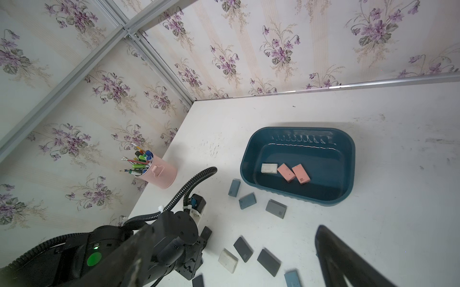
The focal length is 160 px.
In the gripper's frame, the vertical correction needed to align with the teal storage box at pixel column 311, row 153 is 12.5 cm down.
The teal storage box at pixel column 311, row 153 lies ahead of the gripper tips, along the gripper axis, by 30.5 cm.
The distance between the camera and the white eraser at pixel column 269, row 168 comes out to 44.9 cm.
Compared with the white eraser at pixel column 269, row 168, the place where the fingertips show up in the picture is lower.
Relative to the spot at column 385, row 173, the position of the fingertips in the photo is lower.
